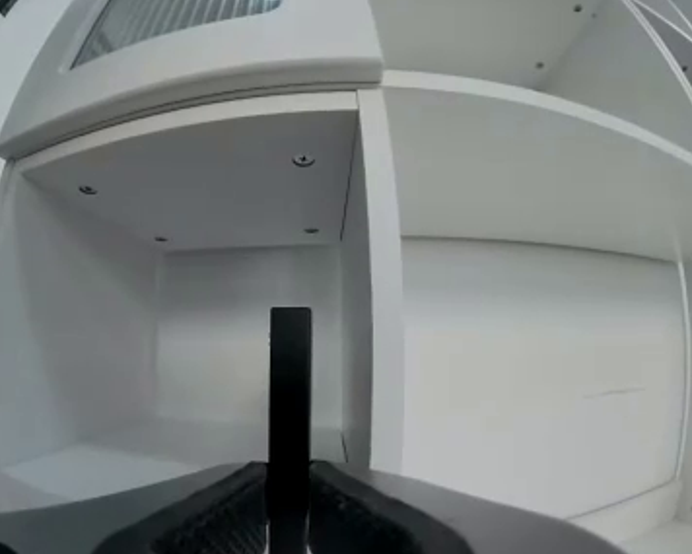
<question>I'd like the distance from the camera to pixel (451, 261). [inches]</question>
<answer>Looks like 16.0 in.</answer>
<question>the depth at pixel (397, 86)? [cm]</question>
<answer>16.3 cm.</answer>
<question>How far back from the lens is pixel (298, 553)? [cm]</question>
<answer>Its depth is about 8.9 cm.</answer>
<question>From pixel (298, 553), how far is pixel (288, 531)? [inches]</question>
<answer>~0.5 in</answer>
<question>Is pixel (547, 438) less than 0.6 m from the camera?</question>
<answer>yes</answer>
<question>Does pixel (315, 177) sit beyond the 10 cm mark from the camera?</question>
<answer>yes</answer>
